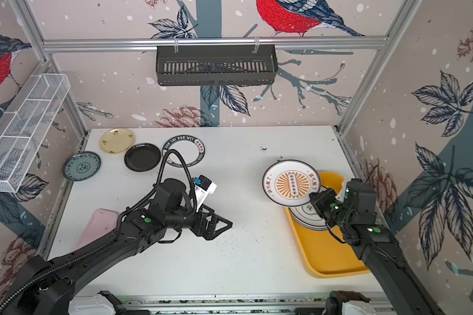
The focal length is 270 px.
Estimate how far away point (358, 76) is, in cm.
106.7
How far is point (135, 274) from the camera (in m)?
0.842
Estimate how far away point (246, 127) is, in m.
1.240
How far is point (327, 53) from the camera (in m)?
1.003
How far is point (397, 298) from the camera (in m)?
0.478
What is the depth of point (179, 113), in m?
1.211
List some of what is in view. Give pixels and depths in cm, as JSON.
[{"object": "yellow small plate", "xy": [122, 140], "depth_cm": 118.5}, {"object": "far green lettered rim plate", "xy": [199, 144], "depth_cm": 115.9}, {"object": "black small plate", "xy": [143, 157], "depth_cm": 110.1}, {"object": "black hanging wire basket", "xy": [256, 64], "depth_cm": 95.0}]
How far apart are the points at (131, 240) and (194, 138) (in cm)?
68.3
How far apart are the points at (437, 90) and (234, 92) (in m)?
0.648
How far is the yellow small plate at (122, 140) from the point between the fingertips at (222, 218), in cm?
62.5
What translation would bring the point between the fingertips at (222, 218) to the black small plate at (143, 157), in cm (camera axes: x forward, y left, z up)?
33.2, 29.0, 17.0
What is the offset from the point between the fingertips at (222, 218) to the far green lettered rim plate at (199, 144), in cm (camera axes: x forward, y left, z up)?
38.9, 6.4, 22.1
